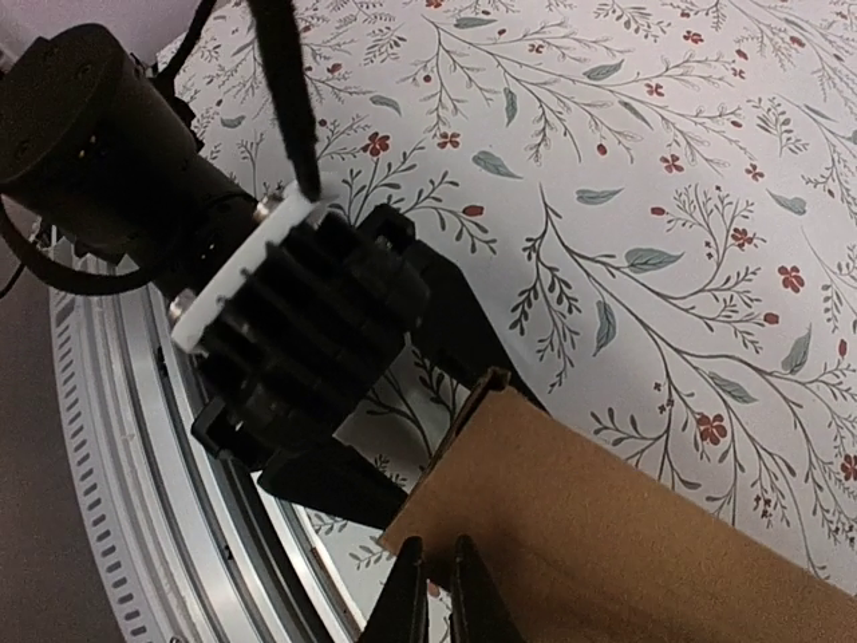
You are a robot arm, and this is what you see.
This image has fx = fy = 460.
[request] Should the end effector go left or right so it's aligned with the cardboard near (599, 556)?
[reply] Right
